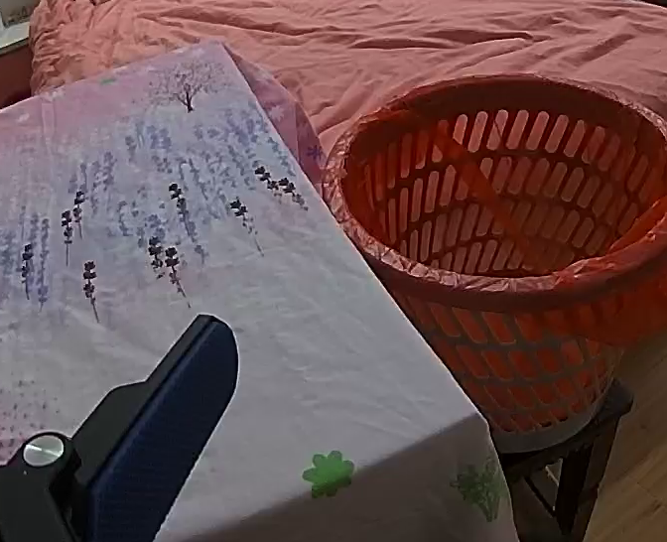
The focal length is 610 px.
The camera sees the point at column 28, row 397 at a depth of 30.3 centimeters.
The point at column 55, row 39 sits 161.9 centimeters from the camera.
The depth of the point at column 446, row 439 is 25.5 centimeters.
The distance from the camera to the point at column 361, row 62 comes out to 116.6 centimeters.
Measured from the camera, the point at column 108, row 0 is 182.5 centimeters away.
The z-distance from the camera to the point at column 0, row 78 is 185.0 centimeters.
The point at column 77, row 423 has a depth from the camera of 28.7 centimeters.
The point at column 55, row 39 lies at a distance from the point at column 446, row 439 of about 178.5 centimeters.
